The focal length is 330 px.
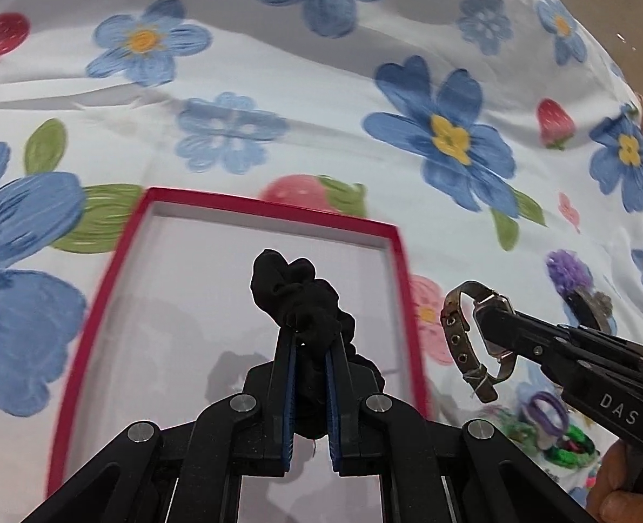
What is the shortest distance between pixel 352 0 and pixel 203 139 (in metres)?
0.256

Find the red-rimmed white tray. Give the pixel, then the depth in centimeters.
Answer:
(400, 277), 25.2 centimeters

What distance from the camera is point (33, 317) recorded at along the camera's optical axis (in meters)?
0.157

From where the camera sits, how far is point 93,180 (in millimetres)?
228

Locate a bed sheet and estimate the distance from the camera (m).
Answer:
[324, 77], 0.373 m

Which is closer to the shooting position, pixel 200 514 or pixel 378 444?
pixel 200 514

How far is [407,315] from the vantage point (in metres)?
0.234

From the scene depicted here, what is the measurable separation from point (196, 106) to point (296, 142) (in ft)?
0.366

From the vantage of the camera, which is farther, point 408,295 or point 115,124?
point 115,124

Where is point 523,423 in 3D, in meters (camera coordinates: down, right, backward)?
(0.139, 0.175, -0.223)

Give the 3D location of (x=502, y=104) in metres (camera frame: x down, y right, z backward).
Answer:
(-0.266, 0.314, -0.467)

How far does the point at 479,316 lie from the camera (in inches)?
6.19

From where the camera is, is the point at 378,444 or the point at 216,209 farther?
the point at 216,209

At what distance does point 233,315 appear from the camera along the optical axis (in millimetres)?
220

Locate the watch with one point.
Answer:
[464,342]

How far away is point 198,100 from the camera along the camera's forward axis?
0.972ft

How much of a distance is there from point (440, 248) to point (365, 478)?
8.64 inches

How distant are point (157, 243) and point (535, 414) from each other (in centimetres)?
33.7

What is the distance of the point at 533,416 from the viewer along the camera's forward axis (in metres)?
0.217

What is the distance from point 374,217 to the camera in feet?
0.991

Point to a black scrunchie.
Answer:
(292,288)
